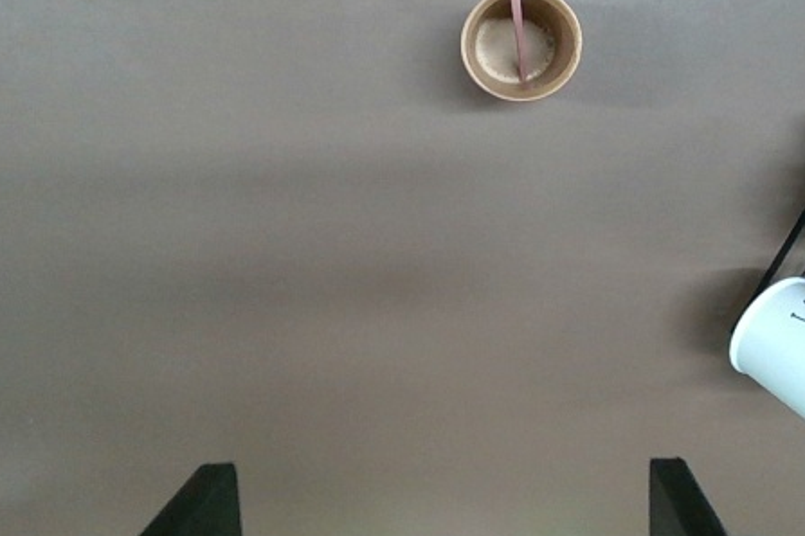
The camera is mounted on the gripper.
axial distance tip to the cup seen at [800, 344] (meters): 0.34
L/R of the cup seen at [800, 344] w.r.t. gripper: right
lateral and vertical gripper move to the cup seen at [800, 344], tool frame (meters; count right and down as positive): (0.24, 0.07)
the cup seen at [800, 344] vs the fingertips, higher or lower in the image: higher
